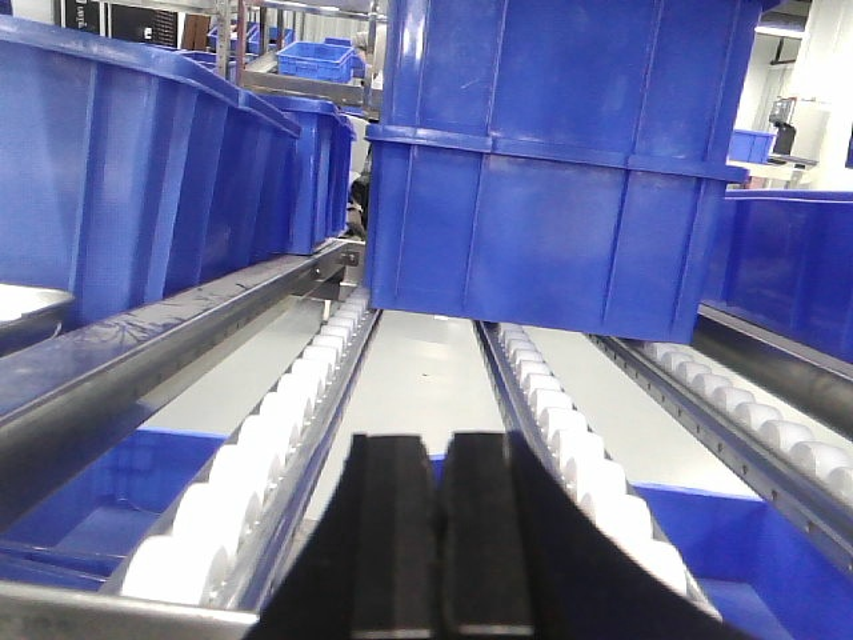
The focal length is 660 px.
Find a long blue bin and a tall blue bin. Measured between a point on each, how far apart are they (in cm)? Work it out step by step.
Long blue bin: pixel (148, 160), depth ≈ 38.5 cm
Tall blue bin: pixel (560, 227), depth ≈ 61.5 cm
Difference in the image plane ≈ 28.6 cm
Depth difference = 61.5 - 38.5 = 23.0 cm
Total distance = sqrt(difference in the image plane^2 + depth difference^2) = sqrt(28.6^2 + 23.0^2) = 36.7 cm
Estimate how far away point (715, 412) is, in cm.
48.6
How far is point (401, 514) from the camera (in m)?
0.091
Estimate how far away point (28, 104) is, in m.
0.364
